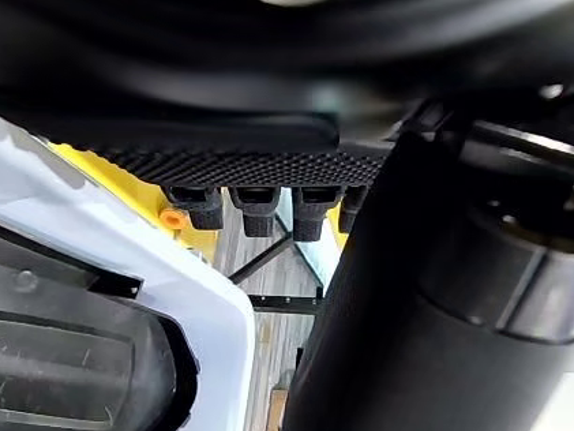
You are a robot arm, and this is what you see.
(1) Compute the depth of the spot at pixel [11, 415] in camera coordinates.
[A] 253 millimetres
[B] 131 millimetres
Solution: A
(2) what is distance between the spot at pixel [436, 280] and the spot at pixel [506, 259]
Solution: 10 millimetres
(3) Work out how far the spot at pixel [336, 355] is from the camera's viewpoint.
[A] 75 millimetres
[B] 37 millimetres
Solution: A
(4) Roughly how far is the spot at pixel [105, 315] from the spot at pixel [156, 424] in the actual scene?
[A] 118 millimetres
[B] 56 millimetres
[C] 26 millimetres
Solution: A
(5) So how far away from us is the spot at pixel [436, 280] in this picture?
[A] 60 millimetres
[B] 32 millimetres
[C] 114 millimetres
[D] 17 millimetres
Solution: A
